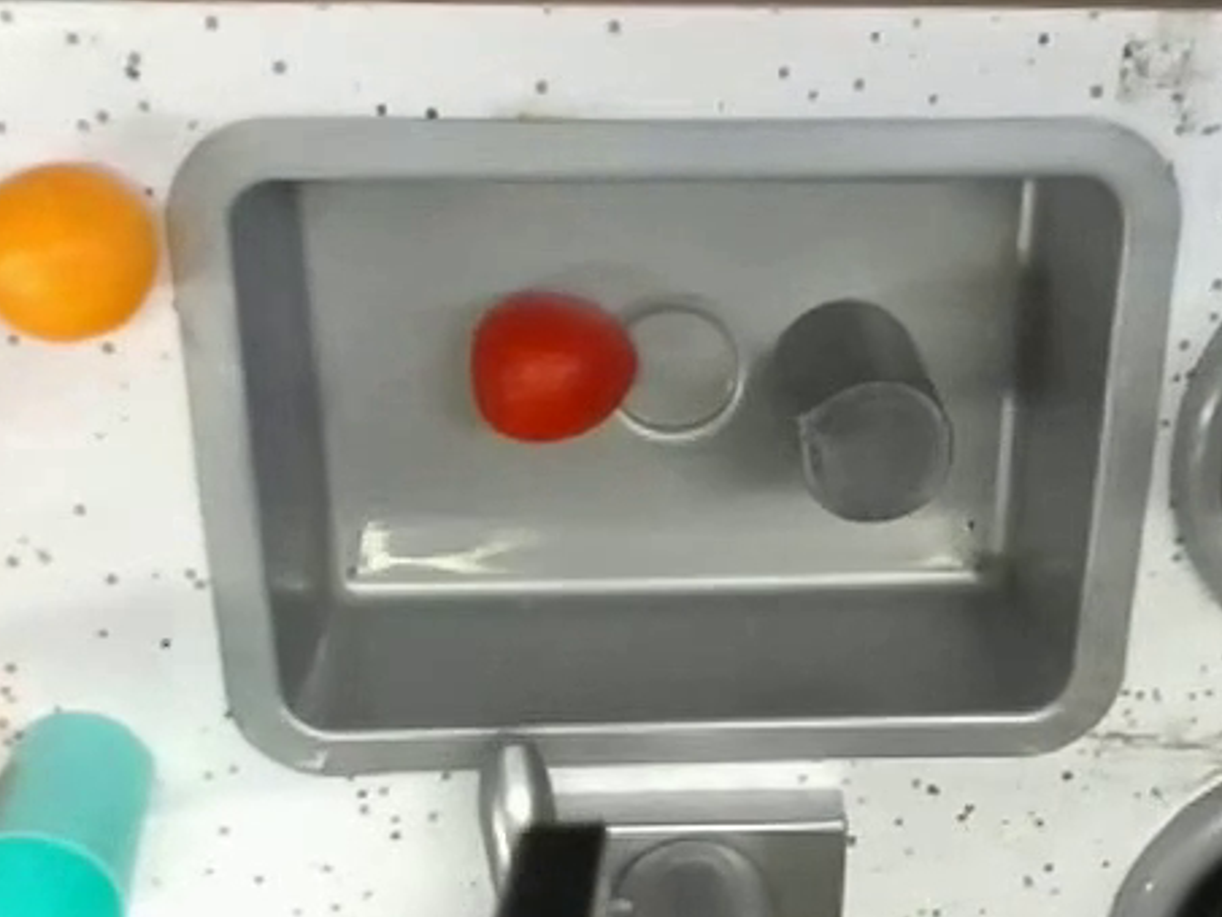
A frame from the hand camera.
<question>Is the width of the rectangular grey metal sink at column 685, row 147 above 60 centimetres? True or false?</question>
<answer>False.</answer>
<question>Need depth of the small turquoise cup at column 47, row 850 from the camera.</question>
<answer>Approximately 48.9 centimetres.</answer>
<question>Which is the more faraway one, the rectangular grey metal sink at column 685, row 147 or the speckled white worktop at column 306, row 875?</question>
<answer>The speckled white worktop, by depth.</answer>
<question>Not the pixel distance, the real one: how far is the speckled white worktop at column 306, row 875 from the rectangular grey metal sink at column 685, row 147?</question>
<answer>23.5 centimetres</answer>
